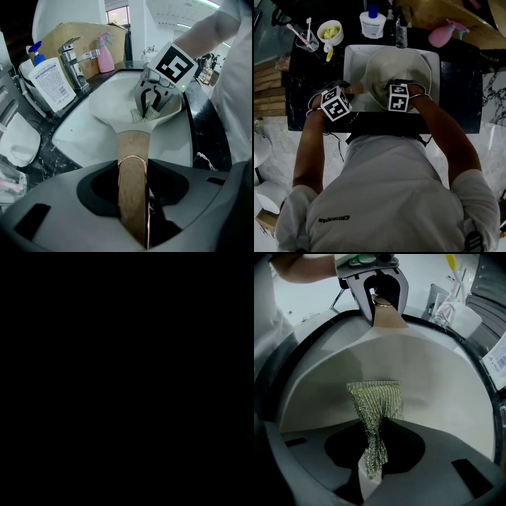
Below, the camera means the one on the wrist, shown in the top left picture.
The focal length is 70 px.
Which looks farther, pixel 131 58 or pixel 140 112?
pixel 131 58

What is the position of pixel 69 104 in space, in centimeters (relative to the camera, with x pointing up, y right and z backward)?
(6.7, -17.9, -20.1)

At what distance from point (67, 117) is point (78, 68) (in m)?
0.188

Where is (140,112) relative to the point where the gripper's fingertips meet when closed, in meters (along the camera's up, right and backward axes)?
(0.093, 0.030, -0.114)

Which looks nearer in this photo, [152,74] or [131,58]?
[152,74]

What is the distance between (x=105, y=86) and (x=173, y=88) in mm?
251

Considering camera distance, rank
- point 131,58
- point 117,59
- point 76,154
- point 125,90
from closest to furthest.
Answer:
point 76,154, point 125,90, point 117,59, point 131,58

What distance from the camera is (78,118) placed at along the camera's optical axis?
0.206m

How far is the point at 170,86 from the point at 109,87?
22.8 centimetres

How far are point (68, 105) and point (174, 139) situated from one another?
30.2 cm

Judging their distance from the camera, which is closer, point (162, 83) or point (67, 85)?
point (162, 83)

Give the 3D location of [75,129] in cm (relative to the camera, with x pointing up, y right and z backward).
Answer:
(-1.1, -14.5, -19.3)

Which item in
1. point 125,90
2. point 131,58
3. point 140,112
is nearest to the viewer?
point 140,112

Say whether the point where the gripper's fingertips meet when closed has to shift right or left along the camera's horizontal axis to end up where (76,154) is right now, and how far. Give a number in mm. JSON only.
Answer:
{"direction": "left", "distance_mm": 116}

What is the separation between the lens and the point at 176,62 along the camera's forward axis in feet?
0.288

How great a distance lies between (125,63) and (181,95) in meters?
0.462

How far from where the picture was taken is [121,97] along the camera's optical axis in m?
0.292

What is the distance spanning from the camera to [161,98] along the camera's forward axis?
181 mm

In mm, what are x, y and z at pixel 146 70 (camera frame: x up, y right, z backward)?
(120, 43, -135)

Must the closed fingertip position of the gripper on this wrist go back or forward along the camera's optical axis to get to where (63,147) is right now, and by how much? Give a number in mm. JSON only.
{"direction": "forward", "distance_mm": 32}

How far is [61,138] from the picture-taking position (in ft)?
0.596

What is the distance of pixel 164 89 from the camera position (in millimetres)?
162

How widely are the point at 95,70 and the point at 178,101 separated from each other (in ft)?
1.380

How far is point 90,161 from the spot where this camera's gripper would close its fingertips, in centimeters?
8.3

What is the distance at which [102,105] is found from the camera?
0.791 ft

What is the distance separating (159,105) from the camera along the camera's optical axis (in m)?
0.196

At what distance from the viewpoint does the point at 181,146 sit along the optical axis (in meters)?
0.113
